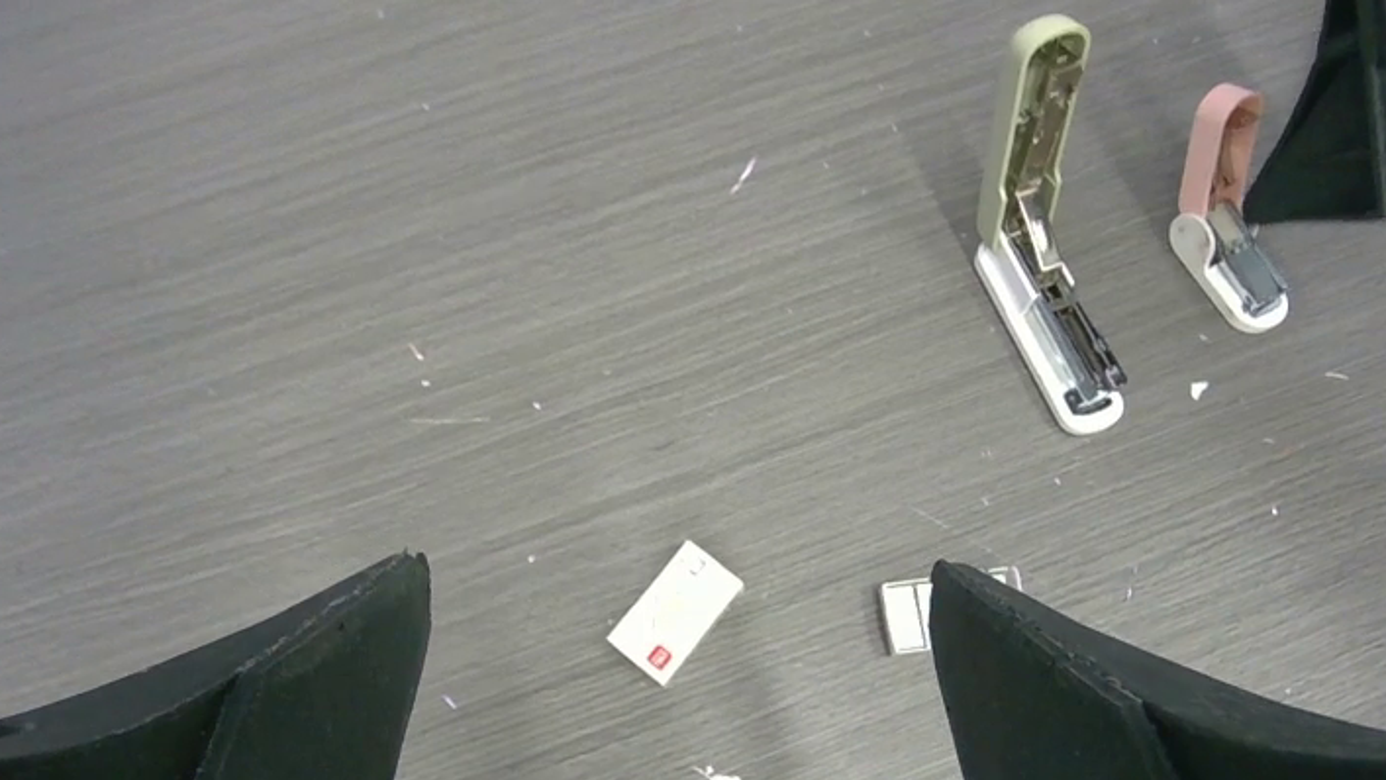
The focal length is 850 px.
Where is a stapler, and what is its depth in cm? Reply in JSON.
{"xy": [1214, 243], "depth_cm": 38.9}
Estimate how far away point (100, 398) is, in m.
0.408
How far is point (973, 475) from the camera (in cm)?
38.2
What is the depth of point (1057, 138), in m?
0.352
